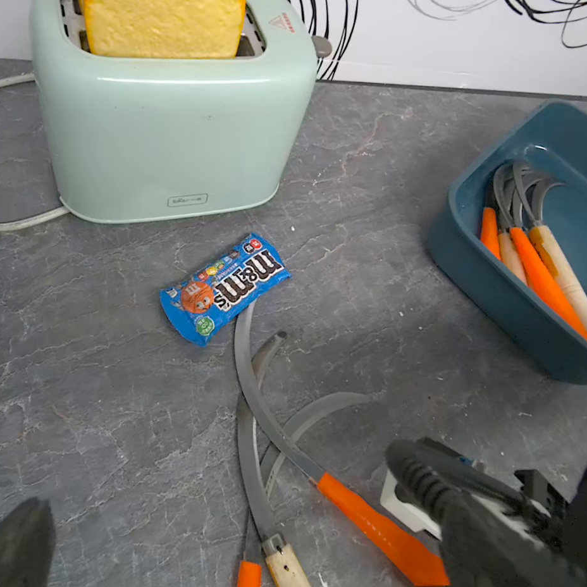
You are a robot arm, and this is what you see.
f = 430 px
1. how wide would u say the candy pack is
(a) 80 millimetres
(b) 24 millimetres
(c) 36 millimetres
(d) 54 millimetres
(d) 54 millimetres
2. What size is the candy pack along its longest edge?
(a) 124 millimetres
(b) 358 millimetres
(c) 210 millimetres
(a) 124 millimetres
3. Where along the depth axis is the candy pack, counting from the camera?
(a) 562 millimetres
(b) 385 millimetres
(b) 385 millimetres
